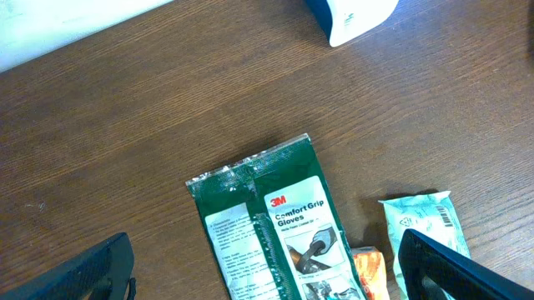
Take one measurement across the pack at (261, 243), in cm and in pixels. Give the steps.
Real size ~ 13.2 cm
Endpoints: (217, 261), (337, 215)
Apparent size = sqrt((337 - 217)**2 + (261 - 215)**2) = 129 px
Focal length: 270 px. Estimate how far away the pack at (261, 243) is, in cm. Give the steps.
Distance = focal length * real size / apparent size = 270 * 13.2 / 129 = 27.6 cm
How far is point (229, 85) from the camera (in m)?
0.320
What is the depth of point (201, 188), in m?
0.291
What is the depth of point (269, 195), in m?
0.277
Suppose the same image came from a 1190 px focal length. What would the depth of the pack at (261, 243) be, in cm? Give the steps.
Distance = focal length * real size / apparent size = 1190 * 13.2 / 129 = 121.8 cm
